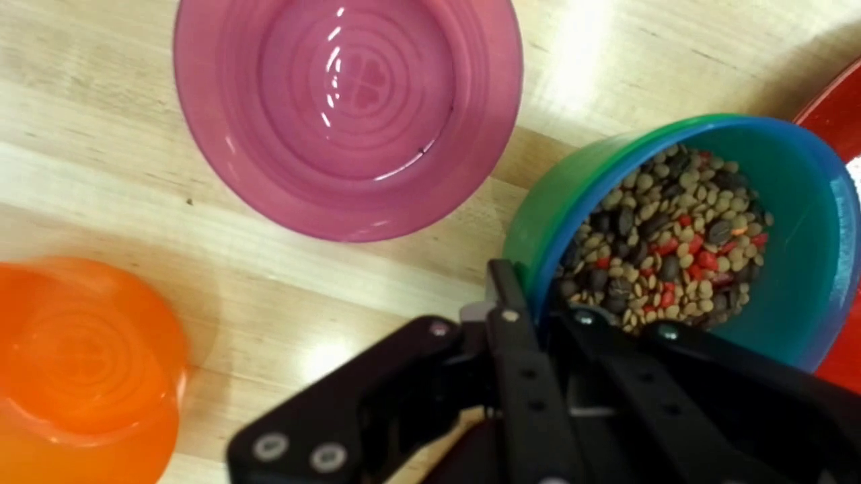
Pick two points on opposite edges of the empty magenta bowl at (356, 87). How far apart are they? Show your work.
Real size ~ 14.1 cm
Opposite edges: (186, 121), (514, 121)
Size in pixels = 514 - 186 = 328 px
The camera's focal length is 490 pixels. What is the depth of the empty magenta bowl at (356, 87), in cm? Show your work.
Distance from the camera = focal length * real size / size in pixels = 490 * 14.1 / 328 = 21.1 cm
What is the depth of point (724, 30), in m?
0.226
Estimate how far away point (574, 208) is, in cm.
14.3
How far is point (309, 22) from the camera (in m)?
0.207
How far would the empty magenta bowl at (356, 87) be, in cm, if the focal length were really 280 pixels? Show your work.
Distance from the camera = focal length * real size / size in pixels = 280 * 14.1 / 328 = 12.0 cm
